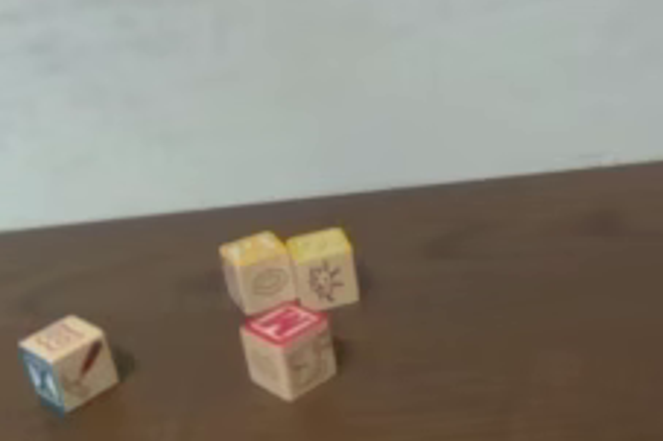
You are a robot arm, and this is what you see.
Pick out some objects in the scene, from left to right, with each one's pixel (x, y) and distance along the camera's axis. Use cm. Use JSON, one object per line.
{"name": "wooden alphabet block", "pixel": [68, 363], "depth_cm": 43.4}
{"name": "wooden alphabet block", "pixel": [255, 270], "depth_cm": 48.3}
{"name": "wooden alphabet block", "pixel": [287, 349], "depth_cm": 41.8}
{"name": "wooden alphabet block", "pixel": [322, 261], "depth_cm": 48.1}

